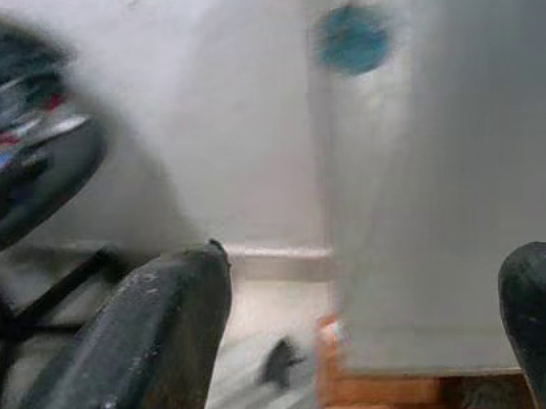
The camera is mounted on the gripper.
The spot at (304,348) is at a depth of 113 centimeters.
Judging by eye, the spot at (351,391) is 90 centimeters from the camera.
Measured from the camera, the farther of the spot at (121,400) and the spot at (317,5) is the spot at (317,5).
Of the spot at (542,381) and the spot at (449,384), the one farther from the camera is the spot at (449,384).
